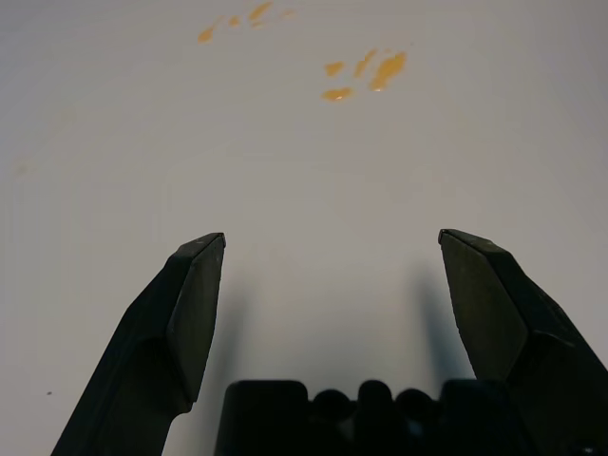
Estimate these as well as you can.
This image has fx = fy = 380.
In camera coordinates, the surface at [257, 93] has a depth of 26 centimetres.
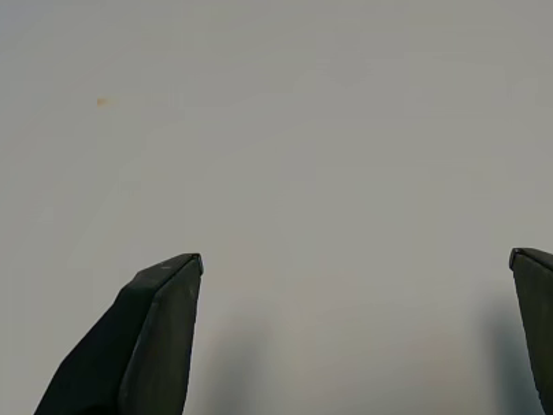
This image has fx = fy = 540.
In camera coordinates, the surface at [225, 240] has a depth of 20 centimetres.
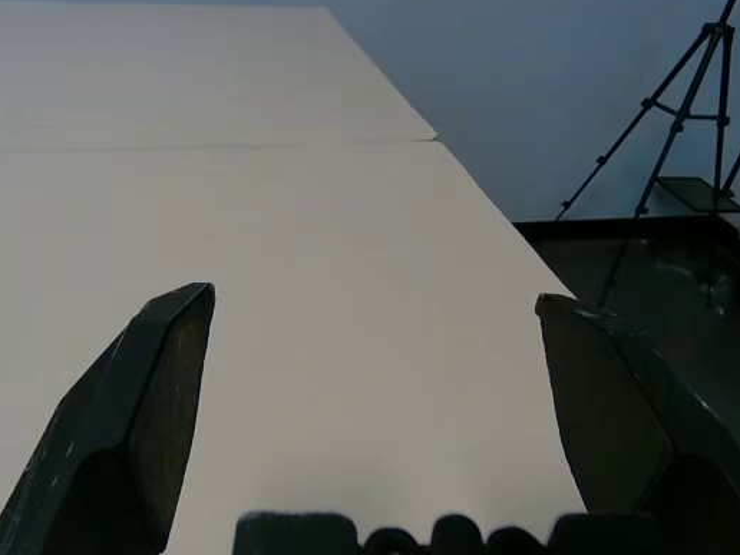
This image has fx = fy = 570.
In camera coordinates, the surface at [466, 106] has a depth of 125 centimetres.
